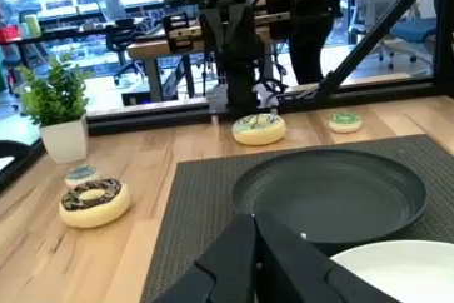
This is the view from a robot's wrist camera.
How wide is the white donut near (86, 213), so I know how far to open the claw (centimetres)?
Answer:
7.9 cm
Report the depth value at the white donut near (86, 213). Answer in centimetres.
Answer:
44.9 cm
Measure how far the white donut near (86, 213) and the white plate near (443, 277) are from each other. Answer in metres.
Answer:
0.349 m
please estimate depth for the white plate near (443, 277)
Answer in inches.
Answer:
12.0 in
